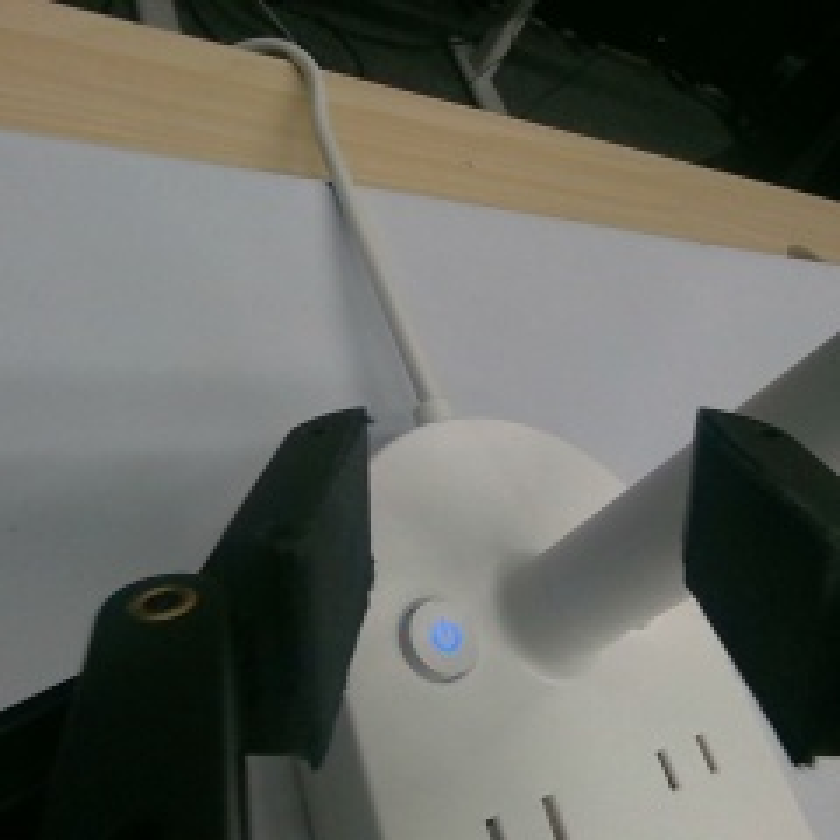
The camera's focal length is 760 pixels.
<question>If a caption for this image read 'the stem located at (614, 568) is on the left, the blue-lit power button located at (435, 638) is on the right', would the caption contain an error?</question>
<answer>yes</answer>
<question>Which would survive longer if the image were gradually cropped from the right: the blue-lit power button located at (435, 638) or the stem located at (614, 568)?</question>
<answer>the blue-lit power button</answer>
